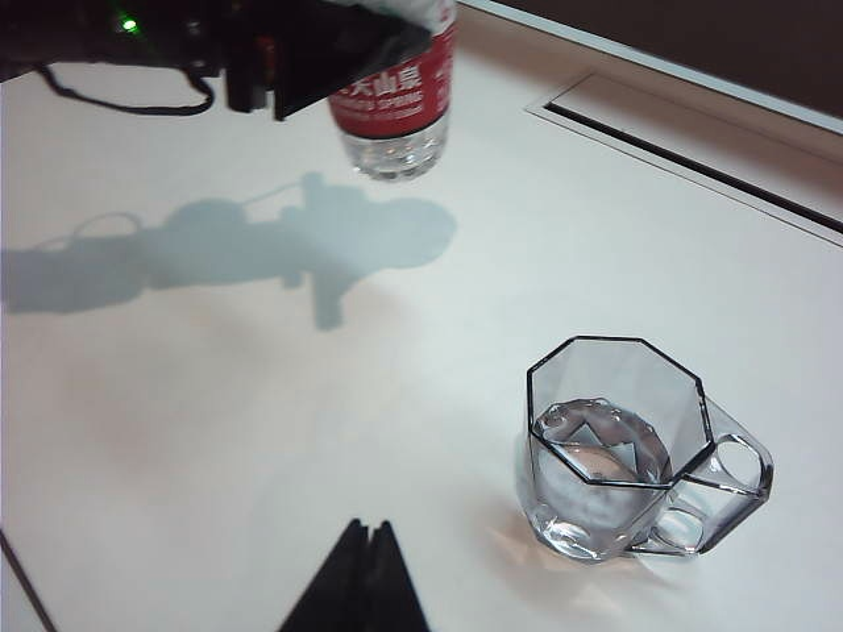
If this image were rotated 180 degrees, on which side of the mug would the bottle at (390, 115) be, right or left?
right

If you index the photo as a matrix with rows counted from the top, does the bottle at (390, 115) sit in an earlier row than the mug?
yes

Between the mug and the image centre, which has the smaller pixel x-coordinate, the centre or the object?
the centre

